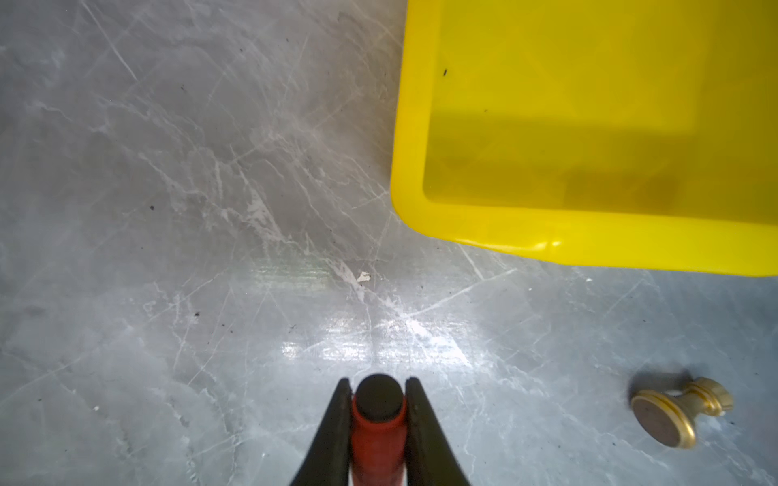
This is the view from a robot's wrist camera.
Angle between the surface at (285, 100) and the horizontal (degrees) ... 0°
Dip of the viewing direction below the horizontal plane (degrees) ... 81°
